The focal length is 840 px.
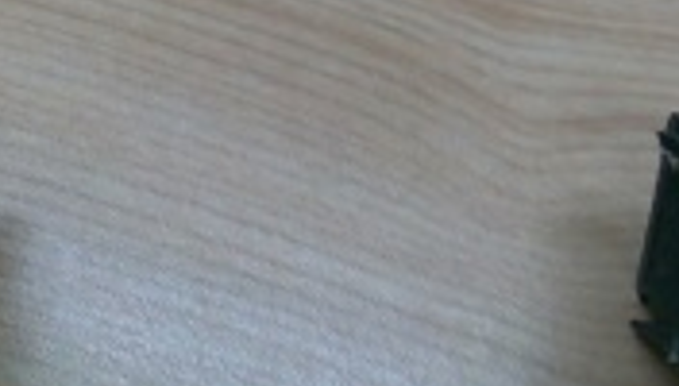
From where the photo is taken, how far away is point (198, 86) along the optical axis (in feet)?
0.368

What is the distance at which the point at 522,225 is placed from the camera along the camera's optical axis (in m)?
0.111

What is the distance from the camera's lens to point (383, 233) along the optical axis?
0.108 m

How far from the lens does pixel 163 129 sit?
4.30 inches

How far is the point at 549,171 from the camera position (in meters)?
0.114

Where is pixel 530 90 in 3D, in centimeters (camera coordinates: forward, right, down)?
(11.9, 2.6, -1.4)

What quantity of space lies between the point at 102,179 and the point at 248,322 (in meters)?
0.026

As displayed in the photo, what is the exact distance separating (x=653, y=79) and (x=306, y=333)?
0.061m

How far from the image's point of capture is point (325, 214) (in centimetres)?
10.8

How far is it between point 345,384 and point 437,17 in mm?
53

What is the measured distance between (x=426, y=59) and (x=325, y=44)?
0.55 inches

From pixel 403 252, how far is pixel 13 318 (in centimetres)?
4.8

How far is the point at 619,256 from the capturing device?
111 mm

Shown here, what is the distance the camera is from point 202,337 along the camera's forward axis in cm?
10.0

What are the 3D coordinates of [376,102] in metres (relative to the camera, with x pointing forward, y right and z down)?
(0.115, 0.005, -0.012)

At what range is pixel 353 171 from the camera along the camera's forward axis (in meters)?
0.111

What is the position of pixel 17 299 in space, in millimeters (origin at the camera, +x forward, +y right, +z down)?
(98, -39, 13)

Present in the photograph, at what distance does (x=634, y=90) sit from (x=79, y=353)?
8.1 cm
